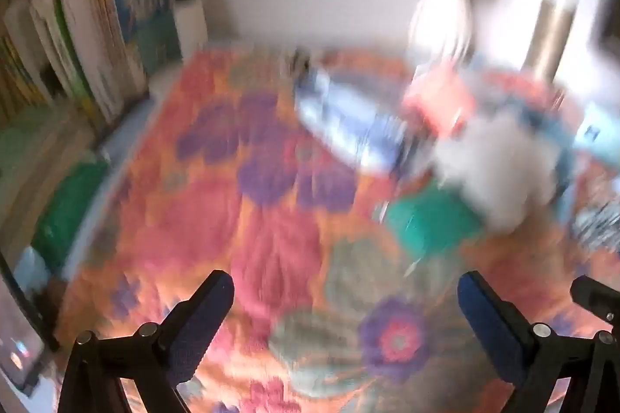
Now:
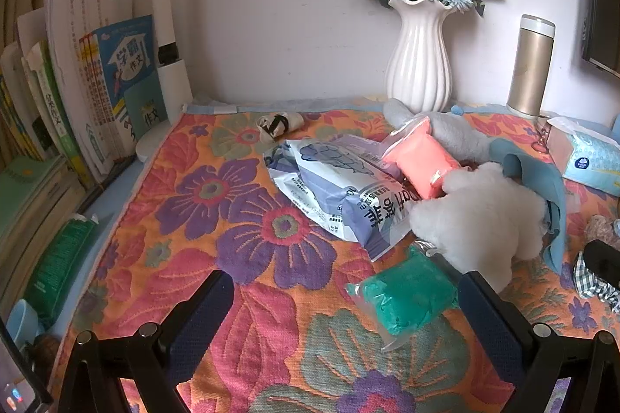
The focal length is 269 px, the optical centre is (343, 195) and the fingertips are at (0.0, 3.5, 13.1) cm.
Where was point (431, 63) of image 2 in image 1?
[453, 15]
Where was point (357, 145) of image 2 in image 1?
[377, 87]
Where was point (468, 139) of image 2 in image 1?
[486, 93]
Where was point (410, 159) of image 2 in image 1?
[431, 103]
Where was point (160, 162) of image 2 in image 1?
[175, 96]
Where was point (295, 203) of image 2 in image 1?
[316, 134]
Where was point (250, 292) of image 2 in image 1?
[273, 217]
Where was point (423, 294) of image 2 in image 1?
[442, 227]
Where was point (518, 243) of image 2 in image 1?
[531, 189]
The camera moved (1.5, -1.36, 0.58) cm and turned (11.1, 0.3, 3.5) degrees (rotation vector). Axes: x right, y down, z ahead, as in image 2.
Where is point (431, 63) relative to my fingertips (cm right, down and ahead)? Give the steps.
Match in image 1: (453, 15)
Lens distortion: too large to triangulate
Depth ≈ 28.2 cm
Right of the camera ≈ 10.5 cm
Down from the camera ≈ -15.9 cm
From the fingertips = (right, down, depth) − fingertips = (10.5, -15.9, 28.2) − (0.0, 3.5, 13.1) = (10.5, -19.4, 15.1) cm
Between the fingers? no
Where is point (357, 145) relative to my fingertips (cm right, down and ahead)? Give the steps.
Match in image 1: (377, 87)
Lens distortion: too large to triangulate
Depth ≈ 25.6 cm
Right of the camera = (x − centre x) × depth / focal length = (357 − 343) × 25.6 / 269 = 1.3 cm
Down from the camera = (y − centre y) × depth / focal length = (145 − 195) × 25.6 / 269 = -4.8 cm
From the fingertips = (right, down, depth) − fingertips = (1.3, -4.8, 25.6) − (0.0, 3.5, 13.1) = (1.3, -8.3, 12.5) cm
Between the fingers? no
